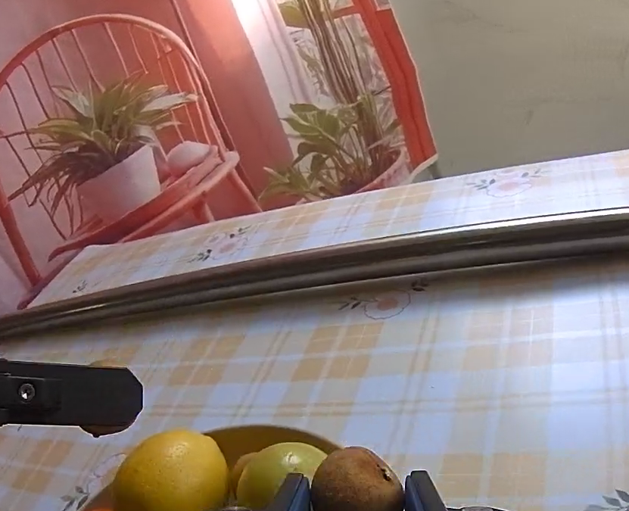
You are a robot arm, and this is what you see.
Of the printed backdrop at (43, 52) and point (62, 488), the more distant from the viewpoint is the printed backdrop at (43, 52).
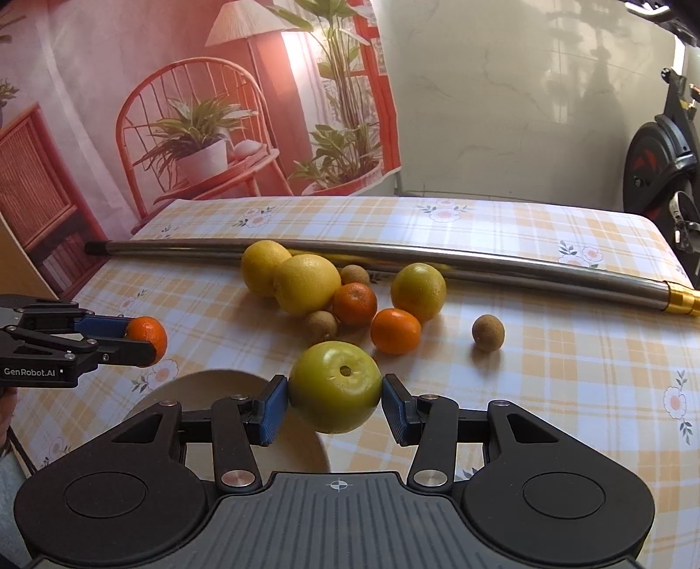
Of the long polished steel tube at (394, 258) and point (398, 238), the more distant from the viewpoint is point (398, 238).
